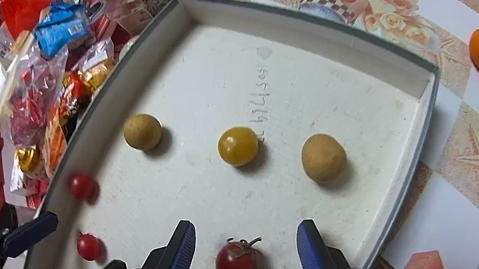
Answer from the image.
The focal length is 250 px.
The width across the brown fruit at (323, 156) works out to 2.4 cm.
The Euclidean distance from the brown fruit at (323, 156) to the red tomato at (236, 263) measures 7.0 cm.
